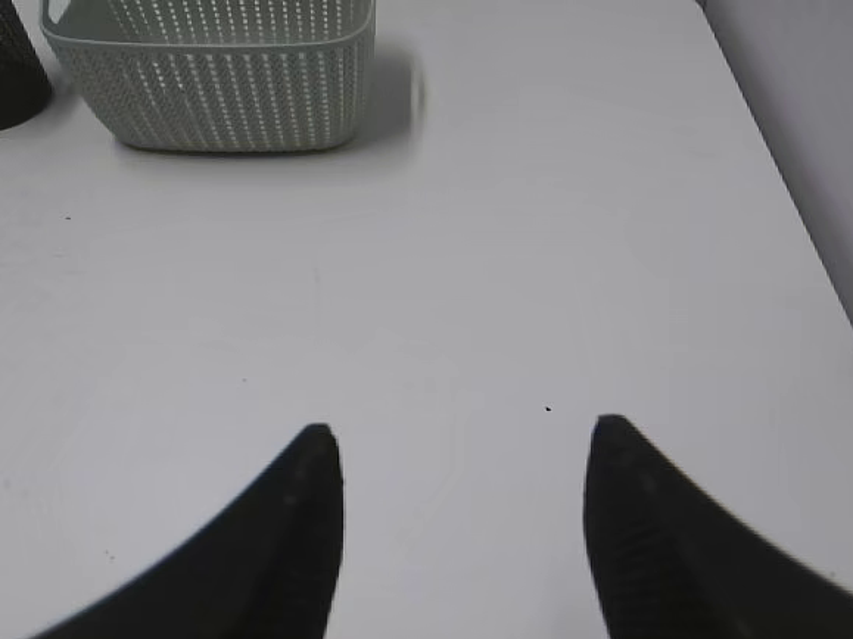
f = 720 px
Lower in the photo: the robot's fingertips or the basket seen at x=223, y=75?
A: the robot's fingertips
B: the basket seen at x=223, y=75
A
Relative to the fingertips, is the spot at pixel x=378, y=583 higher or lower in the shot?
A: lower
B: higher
A
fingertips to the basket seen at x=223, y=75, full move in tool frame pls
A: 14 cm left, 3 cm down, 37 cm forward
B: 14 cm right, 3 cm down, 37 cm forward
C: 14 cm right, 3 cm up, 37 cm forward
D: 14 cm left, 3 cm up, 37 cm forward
D
